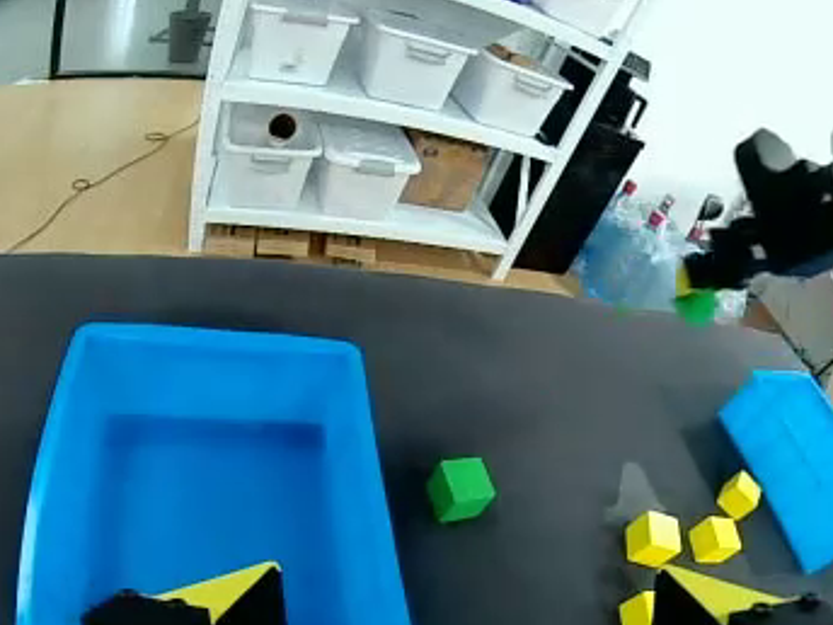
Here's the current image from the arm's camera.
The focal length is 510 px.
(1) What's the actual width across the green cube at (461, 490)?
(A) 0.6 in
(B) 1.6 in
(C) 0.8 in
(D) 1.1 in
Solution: B
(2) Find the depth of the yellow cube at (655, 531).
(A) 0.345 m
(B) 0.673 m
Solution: A
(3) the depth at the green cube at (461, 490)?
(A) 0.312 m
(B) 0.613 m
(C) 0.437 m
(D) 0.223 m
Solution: A
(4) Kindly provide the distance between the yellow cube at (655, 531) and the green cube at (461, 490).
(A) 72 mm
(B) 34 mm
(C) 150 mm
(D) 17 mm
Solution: C
